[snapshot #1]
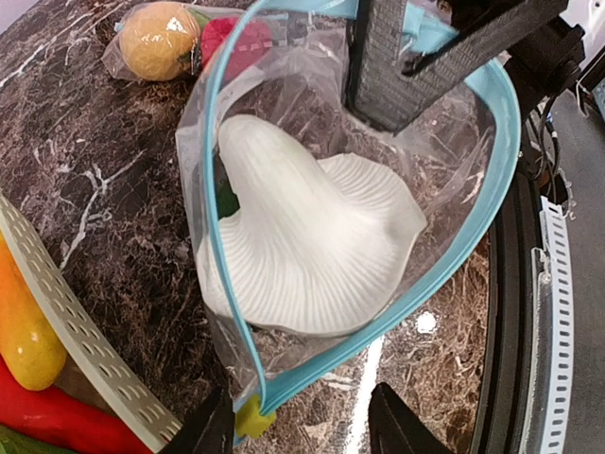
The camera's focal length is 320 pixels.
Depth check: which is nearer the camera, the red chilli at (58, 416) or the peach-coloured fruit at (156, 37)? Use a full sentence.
From the camera's viewpoint, the closer of the red chilli at (58, 416) and the peach-coloured fruit at (156, 37) is the red chilli.
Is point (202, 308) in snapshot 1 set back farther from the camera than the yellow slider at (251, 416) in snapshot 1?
Yes.
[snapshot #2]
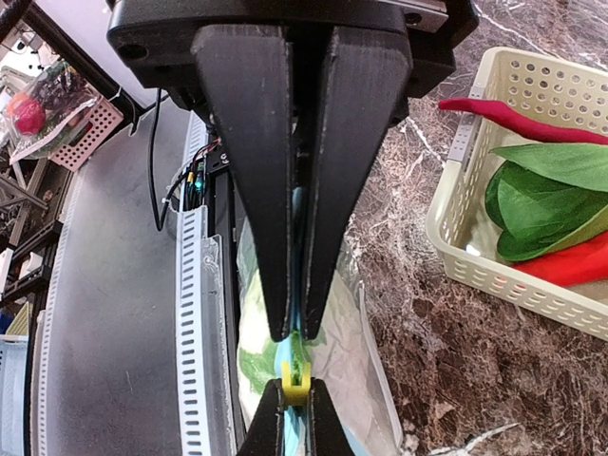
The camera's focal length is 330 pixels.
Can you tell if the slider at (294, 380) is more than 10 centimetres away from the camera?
No.
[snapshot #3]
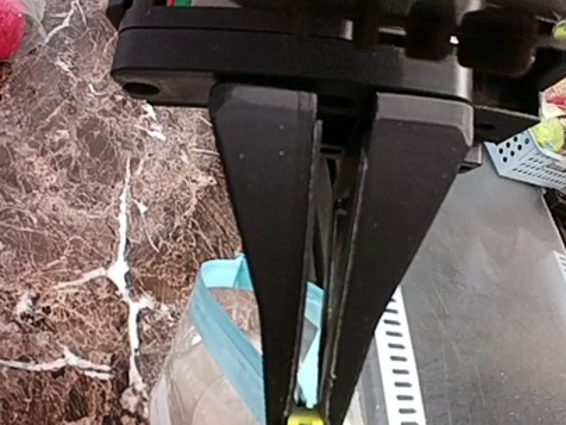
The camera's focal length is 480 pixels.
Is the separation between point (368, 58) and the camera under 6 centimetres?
No.
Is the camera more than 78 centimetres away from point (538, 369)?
No.
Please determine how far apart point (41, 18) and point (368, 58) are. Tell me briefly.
Straight-line distance, point (41, 18) to point (368, 58): 38.8 centimetres.
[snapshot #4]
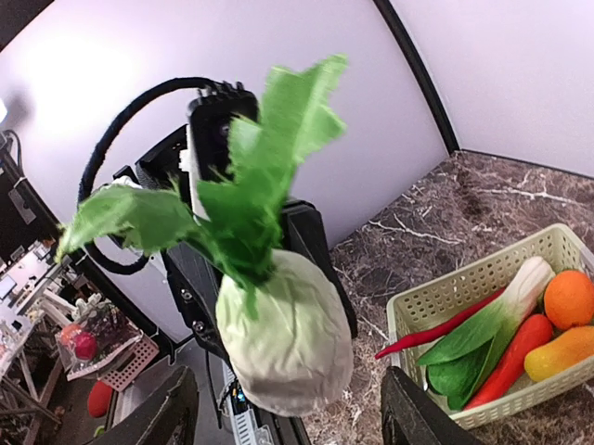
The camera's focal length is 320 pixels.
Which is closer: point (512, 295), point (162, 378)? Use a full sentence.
From the camera's viewpoint, the closer of point (512, 295) and point (162, 378) is point (512, 295).
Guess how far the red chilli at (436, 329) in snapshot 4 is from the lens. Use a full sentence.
Relative to the camera, the red chilli at (436, 329) in snapshot 4 sits at a depth of 38.0 centimetres.
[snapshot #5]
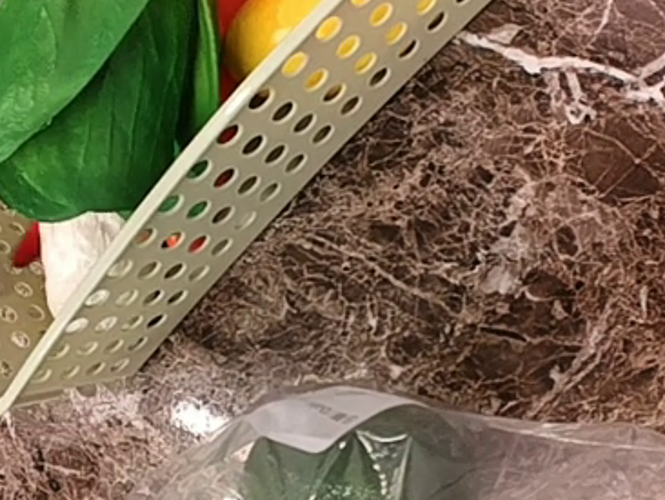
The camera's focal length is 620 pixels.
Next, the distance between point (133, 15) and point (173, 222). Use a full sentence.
The direct distance between point (133, 15) and point (173, 222) works out to 6.8 centimetres.
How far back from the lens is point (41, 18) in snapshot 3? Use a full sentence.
Point (41, 18) in snapshot 3 appears at a camera distance of 36.4 centimetres.
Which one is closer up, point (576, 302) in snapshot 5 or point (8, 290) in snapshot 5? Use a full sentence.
Of point (576, 302) in snapshot 5 and point (8, 290) in snapshot 5, the camera is closer to point (576, 302) in snapshot 5.
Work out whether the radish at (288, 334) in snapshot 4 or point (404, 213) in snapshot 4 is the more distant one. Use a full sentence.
From the camera's viewpoint, the farther of the radish at (288, 334) in snapshot 4 and point (404, 213) in snapshot 4 is point (404, 213) in snapshot 4.
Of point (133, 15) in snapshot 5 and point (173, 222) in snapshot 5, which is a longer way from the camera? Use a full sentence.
From the camera's viewpoint, the farther of point (133, 15) in snapshot 5 and point (173, 222) in snapshot 5 is point (173, 222) in snapshot 5.
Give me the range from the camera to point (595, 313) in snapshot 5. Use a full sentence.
The estimated depth of point (595, 313) in snapshot 5 from the camera is 20.3 centimetres.
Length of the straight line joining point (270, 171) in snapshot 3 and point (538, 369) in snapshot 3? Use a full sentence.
The distance of point (270, 171) in snapshot 3 from point (538, 369) in snapshot 3 is about 48.2 centimetres.
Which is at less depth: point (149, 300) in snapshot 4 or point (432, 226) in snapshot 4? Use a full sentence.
For point (149, 300) in snapshot 4 versus point (432, 226) in snapshot 4, closer to the camera is point (432, 226) in snapshot 4.
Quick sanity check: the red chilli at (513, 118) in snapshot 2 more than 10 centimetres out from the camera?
Yes.
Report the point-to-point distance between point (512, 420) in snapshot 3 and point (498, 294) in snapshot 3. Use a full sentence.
A string stretched from point (512, 420) in snapshot 3 to point (498, 294) in snapshot 3 would measure 14.6 centimetres.
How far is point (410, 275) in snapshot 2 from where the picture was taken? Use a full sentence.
The camera depth at point (410, 275) in snapshot 2 is 26.2 centimetres.
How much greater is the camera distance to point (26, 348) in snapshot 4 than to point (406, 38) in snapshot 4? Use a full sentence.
The front-to-back separation from point (406, 38) in snapshot 4 back to point (26, 348) in snapshot 4 is 197.3 centimetres.
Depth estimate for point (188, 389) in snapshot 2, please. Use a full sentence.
Along the camera's viewing axis, point (188, 389) in snapshot 2 is 29.7 centimetres out.
